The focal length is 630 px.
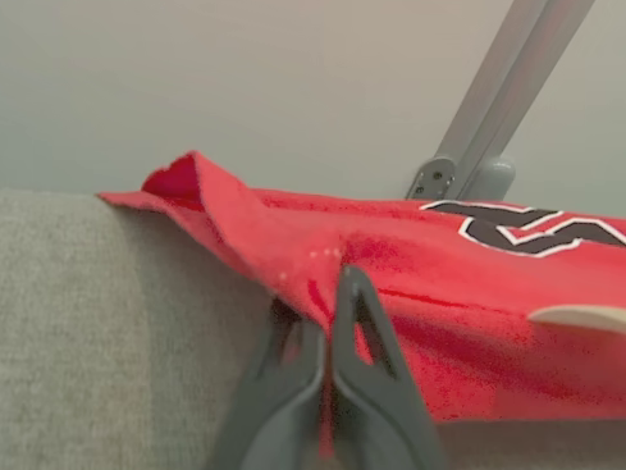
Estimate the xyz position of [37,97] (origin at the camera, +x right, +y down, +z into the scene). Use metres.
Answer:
(-0.204, -0.102, 0.458)

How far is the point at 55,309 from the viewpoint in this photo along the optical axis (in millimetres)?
159

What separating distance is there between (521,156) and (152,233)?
0.492 meters

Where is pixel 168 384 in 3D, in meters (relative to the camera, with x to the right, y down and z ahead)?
(-0.035, 0.037, 0.150)

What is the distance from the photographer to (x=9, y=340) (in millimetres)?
147

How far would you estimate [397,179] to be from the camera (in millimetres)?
584

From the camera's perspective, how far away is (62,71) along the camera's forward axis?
44.9 centimetres

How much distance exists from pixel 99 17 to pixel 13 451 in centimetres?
37.2

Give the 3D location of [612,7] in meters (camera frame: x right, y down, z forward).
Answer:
(0.248, -0.189, 0.521)

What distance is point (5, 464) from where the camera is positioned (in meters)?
0.122

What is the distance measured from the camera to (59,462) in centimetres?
12.6

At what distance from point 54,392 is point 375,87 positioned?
420 mm

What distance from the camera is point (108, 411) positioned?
0.457 ft

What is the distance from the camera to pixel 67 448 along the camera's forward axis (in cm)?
12.9

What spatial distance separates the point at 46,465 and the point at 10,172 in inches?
16.65

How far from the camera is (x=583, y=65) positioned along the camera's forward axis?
1.819ft

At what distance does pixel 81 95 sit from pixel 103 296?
34.0 cm
